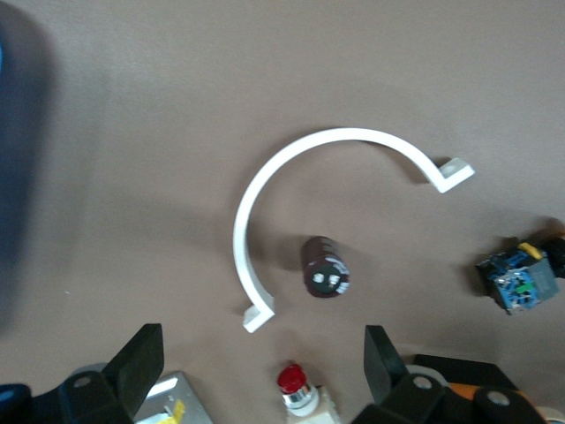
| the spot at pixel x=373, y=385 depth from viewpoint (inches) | 5.3 |
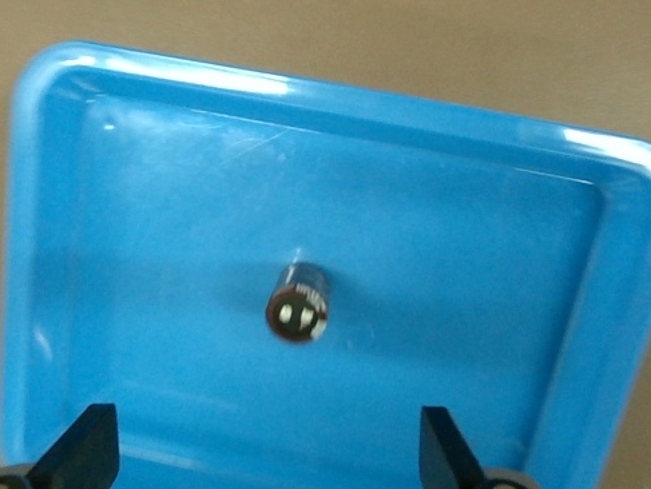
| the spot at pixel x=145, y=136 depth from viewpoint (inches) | 11.0 |
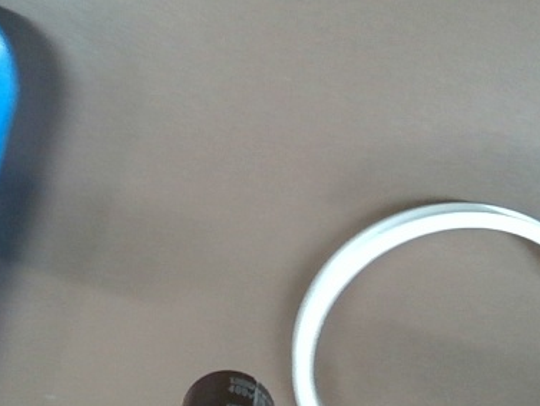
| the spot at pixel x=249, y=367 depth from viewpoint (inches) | 11.9 |
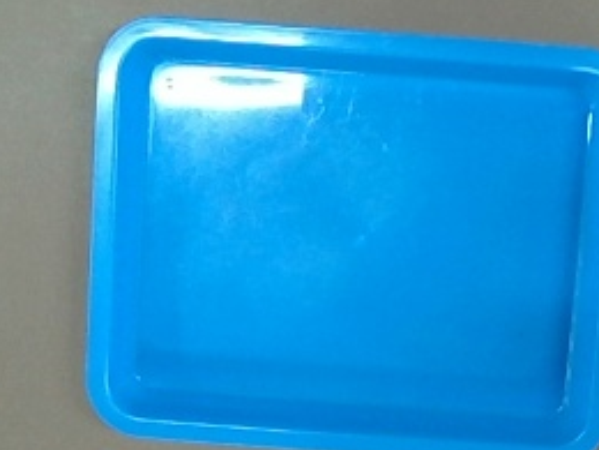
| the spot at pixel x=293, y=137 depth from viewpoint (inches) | 22.9 |
